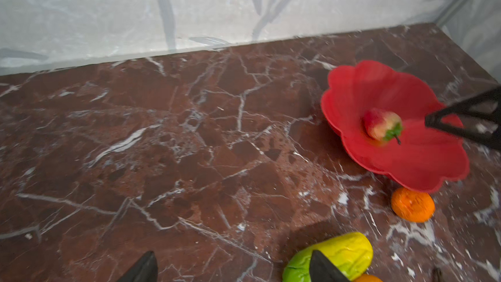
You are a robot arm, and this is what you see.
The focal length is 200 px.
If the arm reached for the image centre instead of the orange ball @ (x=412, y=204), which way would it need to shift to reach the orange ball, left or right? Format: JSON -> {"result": "right"}
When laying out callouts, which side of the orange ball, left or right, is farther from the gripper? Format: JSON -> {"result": "right"}
